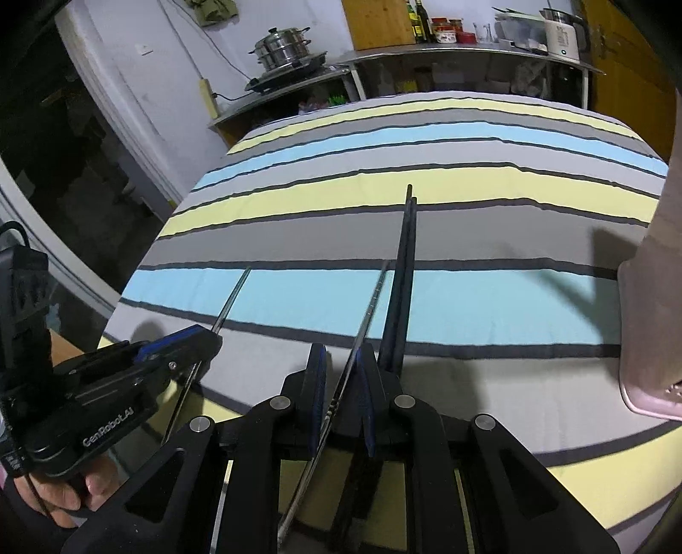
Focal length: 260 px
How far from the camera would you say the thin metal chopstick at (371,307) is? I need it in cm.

14.4 centimetres

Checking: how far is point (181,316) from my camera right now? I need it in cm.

19.6 centimetres

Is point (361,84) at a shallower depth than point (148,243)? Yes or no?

Yes

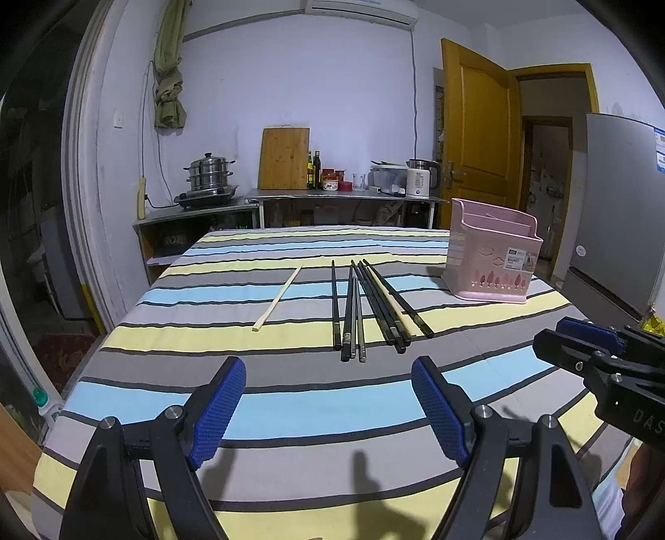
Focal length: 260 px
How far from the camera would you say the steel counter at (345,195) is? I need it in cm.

128.4 centimetres

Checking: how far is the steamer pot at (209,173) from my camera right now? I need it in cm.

121.2 centimetres

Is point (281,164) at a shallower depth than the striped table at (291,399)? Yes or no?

No

